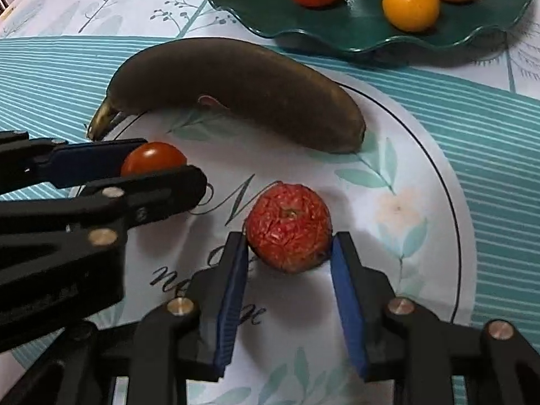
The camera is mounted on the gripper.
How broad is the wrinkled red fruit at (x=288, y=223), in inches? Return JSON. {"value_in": 1.2}
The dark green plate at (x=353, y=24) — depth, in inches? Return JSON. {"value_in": 7.1}
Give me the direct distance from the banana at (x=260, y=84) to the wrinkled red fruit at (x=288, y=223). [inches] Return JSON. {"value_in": 2.5}
